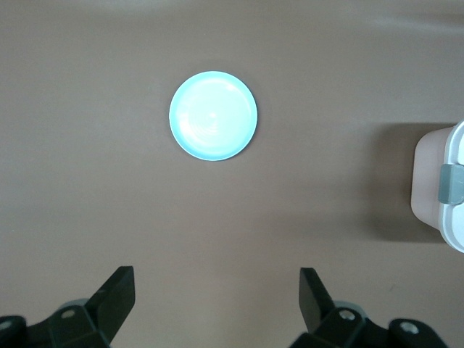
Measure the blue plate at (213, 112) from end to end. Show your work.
Actual size ~ 18.6 cm
Opposite edges: (213, 71), (213, 160)
Apparent size = 160 - 71 = 89 px
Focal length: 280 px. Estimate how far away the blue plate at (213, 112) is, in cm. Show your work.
Distance = focal length * actual size / apparent size = 280 * 18.6 / 89 = 58.5 cm
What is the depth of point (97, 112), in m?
0.617
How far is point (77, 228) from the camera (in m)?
0.646
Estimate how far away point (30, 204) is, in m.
0.644
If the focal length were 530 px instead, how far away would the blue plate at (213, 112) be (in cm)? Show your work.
Distance = focal length * actual size / apparent size = 530 * 18.6 / 89 = 110.8 cm
